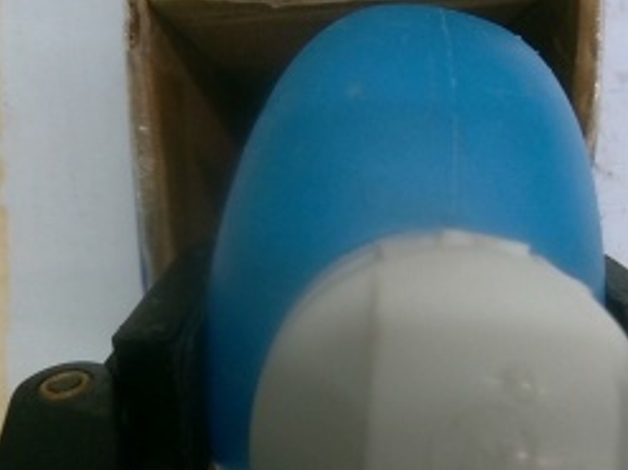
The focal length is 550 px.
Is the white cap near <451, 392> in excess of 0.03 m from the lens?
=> yep
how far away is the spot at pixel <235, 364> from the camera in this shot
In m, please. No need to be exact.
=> 0.08 m
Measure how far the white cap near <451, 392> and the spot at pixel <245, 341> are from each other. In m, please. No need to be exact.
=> 0.03 m
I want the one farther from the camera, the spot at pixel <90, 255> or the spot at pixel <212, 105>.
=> the spot at pixel <90, 255>
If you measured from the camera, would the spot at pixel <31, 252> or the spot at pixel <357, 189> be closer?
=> the spot at pixel <357, 189>
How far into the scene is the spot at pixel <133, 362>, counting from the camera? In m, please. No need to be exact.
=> 0.07 m
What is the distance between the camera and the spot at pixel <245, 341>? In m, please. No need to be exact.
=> 0.08 m
